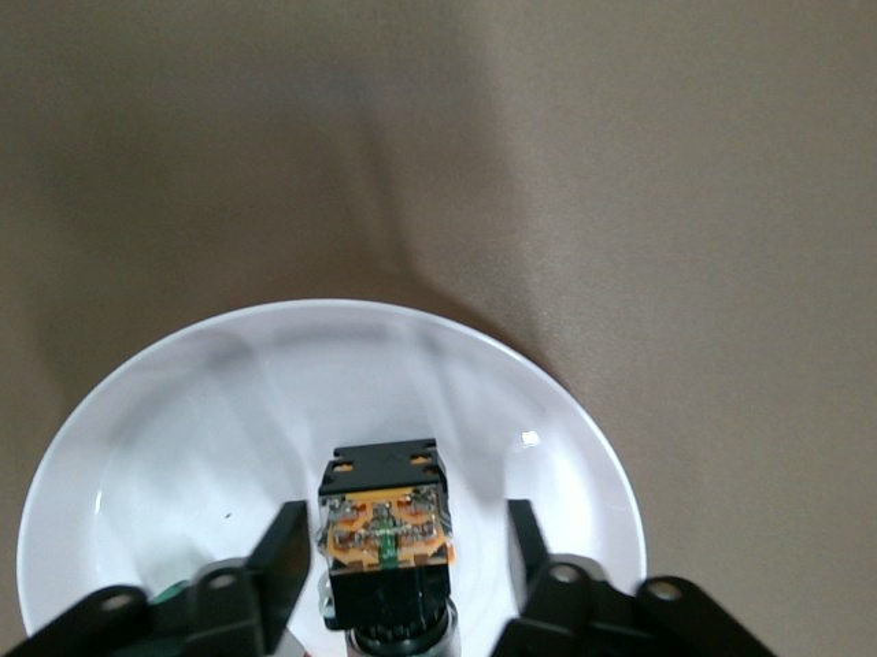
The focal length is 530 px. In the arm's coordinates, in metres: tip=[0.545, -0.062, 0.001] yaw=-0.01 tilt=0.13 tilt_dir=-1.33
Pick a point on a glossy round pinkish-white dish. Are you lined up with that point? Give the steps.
Glossy round pinkish-white dish: pixel (177, 438)
Going straight down, the gripper lands at: (406, 523)
Offset right in the image ≈ -0.067 m
Offset up in the image ≈ 0.030 m
Image right, in the arm's axes = (cos(yaw), sin(yaw)) = (cos(-0.01), sin(-0.01)) = (1.000, -0.010)
Image up, in the arm's axes = (-sin(yaw), cos(yaw)) = (0.010, 1.000)
Move = offset right × image right + offset up × image up = -0.067 × (1.000, -0.010) + 0.030 × (0.010, 1.000) = (-0.067, 0.031) m
New position = tip + move = (0.545, -0.062) + (-0.067, 0.031) = (0.478, -0.031) m
Length of the move = √((-0.067)² + 0.031²) = 0.074 m
Lined up (within 0.02 m)? 0.074 ≥ 0.02, so no
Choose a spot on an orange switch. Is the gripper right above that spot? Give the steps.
Orange switch: pixel (388, 527)
Going straight down, the gripper lands at: (406, 523)
Offset right in the image ≈ -0.004 m
Offset up in the image ≈ 0.014 m
Image right, in the arm's axes = (cos(yaw), sin(yaw)) = (cos(-0.01), sin(-0.01)) = (1.000, -0.010)
Image up, in the arm's axes = (-sin(yaw), cos(yaw)) = (0.010, 1.000)
Move = offset right × image right + offset up × image up = -0.004 × (1.000, -0.010) + 0.014 × (0.010, 1.000) = (-0.004, 0.014) m
New position = tip + move = (0.545, -0.062) + (-0.004, 0.014) = (0.541, -0.048) m
Length of the move = √((-0.004)² + 0.014²) = 0.015 m
Lined up (within 0.02 m)? 0.015 < 0.02, so yes
